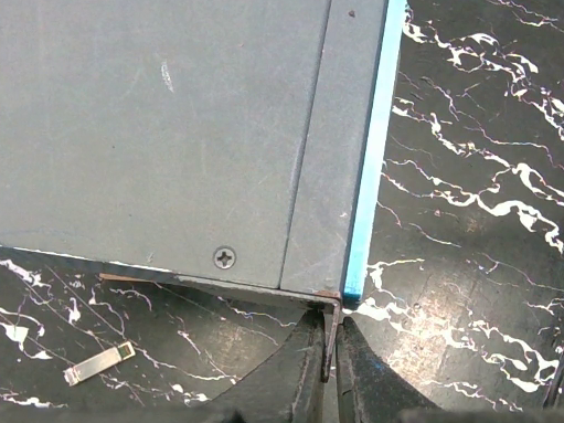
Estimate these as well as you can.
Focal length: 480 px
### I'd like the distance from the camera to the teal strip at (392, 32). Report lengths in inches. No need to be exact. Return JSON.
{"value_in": 5}

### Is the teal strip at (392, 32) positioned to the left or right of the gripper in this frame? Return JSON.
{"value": "right"}

